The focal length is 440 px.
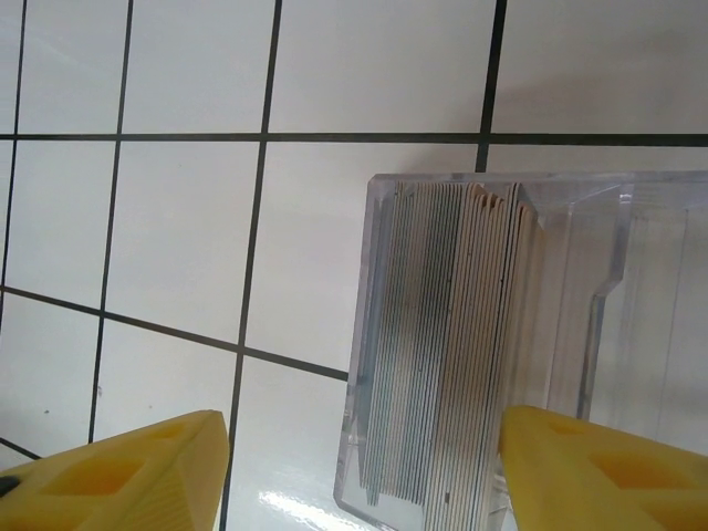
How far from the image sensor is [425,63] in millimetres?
170

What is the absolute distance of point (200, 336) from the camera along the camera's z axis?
217 millimetres

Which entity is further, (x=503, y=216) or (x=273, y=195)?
(x=273, y=195)

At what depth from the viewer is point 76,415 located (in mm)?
256

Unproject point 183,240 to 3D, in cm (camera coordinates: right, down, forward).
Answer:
(-8.7, -1.5, 22.2)

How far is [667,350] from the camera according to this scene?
0.452ft

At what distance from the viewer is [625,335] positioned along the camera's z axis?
0.468 feet

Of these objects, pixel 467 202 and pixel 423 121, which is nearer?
pixel 467 202

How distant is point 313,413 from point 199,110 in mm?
157

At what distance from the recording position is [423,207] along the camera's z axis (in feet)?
0.380

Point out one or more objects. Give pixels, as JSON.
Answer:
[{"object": "clear box", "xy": [531, 354]}]

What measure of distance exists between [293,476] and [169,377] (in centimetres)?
8.3

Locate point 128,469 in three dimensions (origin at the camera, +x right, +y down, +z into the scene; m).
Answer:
(-0.037, 0.032, 0.070)

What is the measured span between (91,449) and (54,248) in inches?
9.53

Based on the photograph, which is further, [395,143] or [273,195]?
[273,195]

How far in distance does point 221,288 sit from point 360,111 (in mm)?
104

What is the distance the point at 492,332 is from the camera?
107 millimetres

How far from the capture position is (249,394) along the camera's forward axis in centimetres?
20.4
